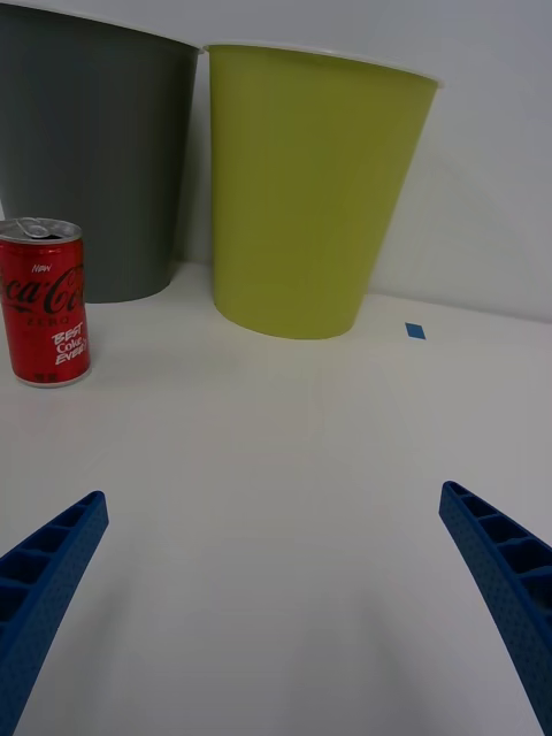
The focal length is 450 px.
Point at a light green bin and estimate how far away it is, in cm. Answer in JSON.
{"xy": [308, 189], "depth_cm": 35.5}
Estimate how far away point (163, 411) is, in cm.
31.2
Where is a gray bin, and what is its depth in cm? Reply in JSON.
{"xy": [92, 161], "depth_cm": 36.8}
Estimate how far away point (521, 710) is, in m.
0.180
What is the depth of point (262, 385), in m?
0.358
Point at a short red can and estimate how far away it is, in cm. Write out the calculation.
Pixel: (43, 301)
Edges: (38, 218), (49, 385)
Apparent size = sqrt((49 - 38)^2 + (385 - 218)^2) = 167 px
Actual size ≈ 11.1 cm
Depth = focal length * actual size / apparent size = 450 * 11.1 / 167 = 29.9 cm
